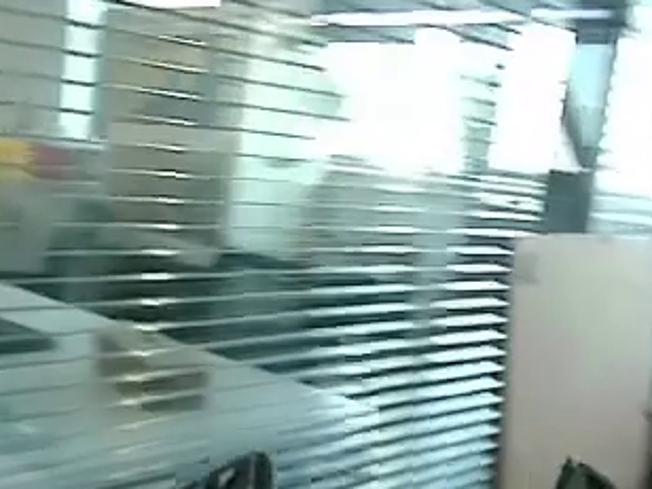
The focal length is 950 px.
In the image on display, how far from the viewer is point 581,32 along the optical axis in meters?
1.158

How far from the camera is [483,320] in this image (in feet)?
3.698

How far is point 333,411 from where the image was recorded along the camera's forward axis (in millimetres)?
983

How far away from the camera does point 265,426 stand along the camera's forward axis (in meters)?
0.925

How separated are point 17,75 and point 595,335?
783 mm

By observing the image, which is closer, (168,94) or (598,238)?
(168,94)

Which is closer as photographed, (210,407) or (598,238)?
(210,407)

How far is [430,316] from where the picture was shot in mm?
1063

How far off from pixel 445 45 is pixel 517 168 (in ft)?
0.626

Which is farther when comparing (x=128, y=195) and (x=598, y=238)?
(x=598, y=238)

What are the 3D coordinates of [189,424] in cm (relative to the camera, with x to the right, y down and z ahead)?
(-12.5, 16.5, 86.3)

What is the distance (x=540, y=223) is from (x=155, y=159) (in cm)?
54.5

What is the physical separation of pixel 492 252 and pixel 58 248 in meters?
0.546

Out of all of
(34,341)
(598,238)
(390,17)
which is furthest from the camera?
(598,238)

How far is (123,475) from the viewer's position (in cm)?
82.1

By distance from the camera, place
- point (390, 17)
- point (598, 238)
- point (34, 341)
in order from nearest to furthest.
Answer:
point (34, 341) → point (390, 17) → point (598, 238)

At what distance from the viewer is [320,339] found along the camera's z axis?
957mm

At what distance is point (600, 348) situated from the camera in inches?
47.47

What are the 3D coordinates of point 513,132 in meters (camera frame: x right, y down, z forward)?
(0.214, -0.127, 1.103)

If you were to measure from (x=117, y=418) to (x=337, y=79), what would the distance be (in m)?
0.372

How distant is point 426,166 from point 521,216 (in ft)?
0.600

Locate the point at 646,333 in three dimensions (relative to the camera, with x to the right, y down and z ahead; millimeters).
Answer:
(444, 123, 1313)

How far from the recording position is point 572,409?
1158 mm
